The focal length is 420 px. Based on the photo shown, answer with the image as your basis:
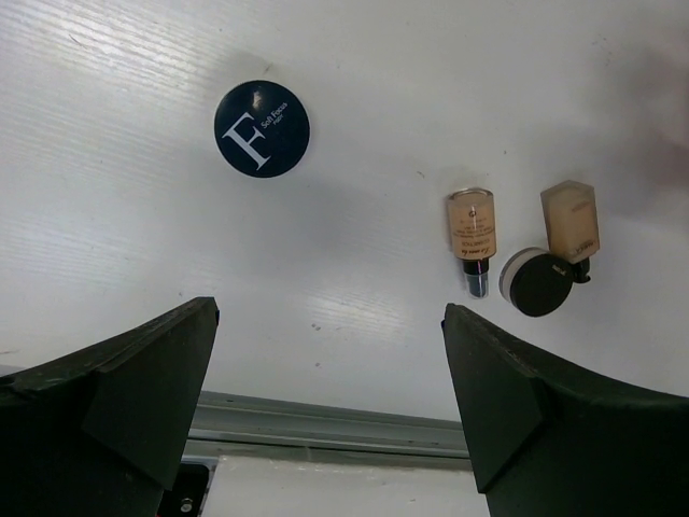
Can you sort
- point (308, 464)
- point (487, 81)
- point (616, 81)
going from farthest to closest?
point (308, 464) > point (616, 81) > point (487, 81)

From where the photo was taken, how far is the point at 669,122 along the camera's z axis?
0.388 m

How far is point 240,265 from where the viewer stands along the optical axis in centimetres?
33.9

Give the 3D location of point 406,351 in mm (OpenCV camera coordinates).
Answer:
(60, 87, 413)

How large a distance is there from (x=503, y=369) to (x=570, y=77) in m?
0.345

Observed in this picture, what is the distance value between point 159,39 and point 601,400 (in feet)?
1.004

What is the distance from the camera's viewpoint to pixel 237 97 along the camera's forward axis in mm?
269

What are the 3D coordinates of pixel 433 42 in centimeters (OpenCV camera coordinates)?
(6.6, -16.2, 31.0)

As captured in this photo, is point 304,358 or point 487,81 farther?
point 304,358

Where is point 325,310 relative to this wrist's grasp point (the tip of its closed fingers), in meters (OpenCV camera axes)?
(-0.011, 0.026, 0.224)

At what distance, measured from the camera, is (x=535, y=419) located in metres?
0.078

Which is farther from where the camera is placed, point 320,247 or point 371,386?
point 371,386

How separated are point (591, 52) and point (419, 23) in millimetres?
155

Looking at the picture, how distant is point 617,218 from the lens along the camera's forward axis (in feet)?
1.361

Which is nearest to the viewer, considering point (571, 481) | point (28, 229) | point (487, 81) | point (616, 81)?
point (571, 481)

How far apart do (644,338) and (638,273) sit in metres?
0.097

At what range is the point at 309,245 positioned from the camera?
0.346 m

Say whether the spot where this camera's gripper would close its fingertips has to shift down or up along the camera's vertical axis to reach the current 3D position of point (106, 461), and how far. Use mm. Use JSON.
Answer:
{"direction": "down", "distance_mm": 23}

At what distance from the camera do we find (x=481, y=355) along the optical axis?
0.108 m

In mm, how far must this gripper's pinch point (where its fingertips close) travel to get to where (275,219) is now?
195

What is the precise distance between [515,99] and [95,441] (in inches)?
14.31

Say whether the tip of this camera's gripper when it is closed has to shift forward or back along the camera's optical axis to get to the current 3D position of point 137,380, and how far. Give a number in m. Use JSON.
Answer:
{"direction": "back", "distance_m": 0.055}

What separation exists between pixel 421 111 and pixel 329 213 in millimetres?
107

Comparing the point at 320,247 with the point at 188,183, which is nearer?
the point at 188,183

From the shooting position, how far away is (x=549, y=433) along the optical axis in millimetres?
73

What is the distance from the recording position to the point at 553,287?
15.53 inches

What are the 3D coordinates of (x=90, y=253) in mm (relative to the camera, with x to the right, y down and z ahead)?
(-186, -7, 307)
